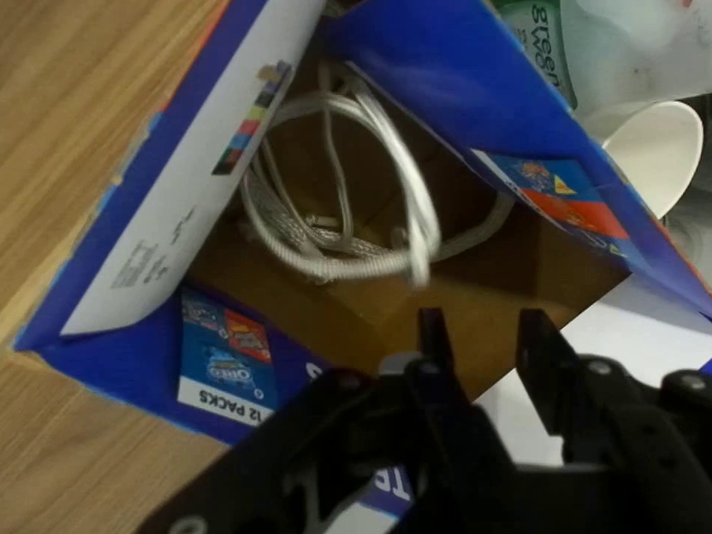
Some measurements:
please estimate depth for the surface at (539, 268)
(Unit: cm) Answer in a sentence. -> The surface at (539, 268) lies at roughly 37.0 centimeters from the camera.
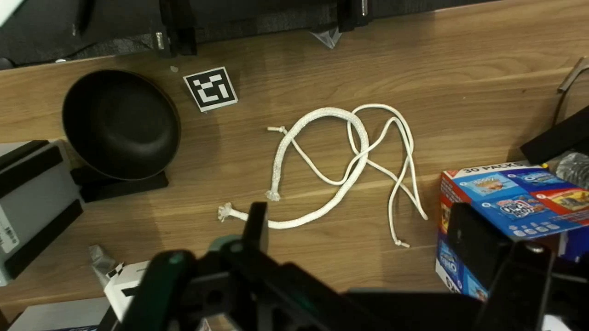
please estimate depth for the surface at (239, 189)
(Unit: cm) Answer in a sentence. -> The surface at (239, 189) lies at roughly 63.6 centimeters from the camera.
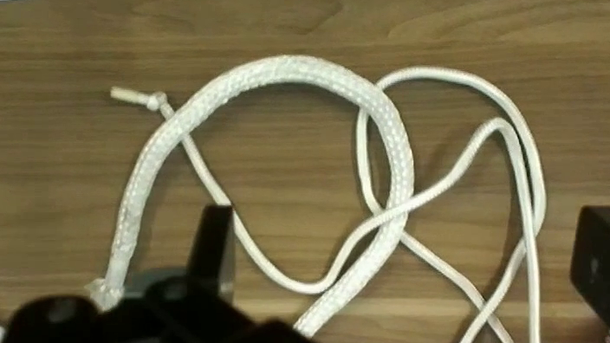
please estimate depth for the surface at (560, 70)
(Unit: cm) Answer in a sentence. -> The surface at (560, 70) lies at roughly 36.3 centimeters from the camera.
